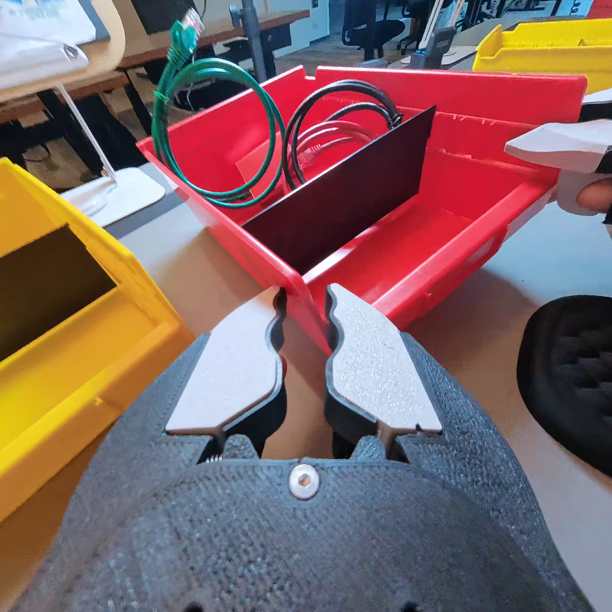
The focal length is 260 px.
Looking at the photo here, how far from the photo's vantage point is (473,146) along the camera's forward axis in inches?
8.15

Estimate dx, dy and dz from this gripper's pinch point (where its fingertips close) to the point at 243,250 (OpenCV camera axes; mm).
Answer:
(-37, -25, 11)

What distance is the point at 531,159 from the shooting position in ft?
0.550

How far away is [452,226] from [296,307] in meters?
0.190

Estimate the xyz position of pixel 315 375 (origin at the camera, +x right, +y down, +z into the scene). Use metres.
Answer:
(0.007, 0.053, 0.197)

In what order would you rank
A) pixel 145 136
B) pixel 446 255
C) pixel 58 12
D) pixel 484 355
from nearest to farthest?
pixel 446 255
pixel 484 355
pixel 58 12
pixel 145 136

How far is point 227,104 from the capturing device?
276 mm

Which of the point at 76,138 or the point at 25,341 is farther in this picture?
the point at 76,138

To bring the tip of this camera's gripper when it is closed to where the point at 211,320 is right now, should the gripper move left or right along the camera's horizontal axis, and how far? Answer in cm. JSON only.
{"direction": "left", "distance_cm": 8.8}

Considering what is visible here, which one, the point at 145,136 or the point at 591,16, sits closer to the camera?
the point at 591,16

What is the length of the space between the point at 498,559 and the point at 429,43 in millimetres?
913

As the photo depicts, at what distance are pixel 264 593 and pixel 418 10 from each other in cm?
430.6

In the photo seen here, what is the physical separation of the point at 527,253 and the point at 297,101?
11.92 inches

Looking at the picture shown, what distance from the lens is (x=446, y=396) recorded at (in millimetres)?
71

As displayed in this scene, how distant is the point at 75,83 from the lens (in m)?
1.136

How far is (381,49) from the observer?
2.796 meters

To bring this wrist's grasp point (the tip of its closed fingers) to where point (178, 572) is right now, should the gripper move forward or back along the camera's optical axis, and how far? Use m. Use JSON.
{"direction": "back", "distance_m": 0.105}

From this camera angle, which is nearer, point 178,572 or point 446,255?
point 178,572

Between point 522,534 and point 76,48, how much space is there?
19.32 inches

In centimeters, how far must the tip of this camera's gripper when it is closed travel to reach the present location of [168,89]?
19.5

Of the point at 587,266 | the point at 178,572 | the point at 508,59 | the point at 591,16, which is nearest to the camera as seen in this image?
the point at 178,572

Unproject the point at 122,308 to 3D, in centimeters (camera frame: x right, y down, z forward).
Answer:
(-18.6, 0.2, 26.0)

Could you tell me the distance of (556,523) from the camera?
133 mm

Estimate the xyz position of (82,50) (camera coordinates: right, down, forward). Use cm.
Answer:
(-25.4, -29.1, 29.2)

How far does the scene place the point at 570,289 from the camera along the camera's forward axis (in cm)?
21.6

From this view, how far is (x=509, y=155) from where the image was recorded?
19.2cm

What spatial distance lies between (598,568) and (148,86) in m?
2.584
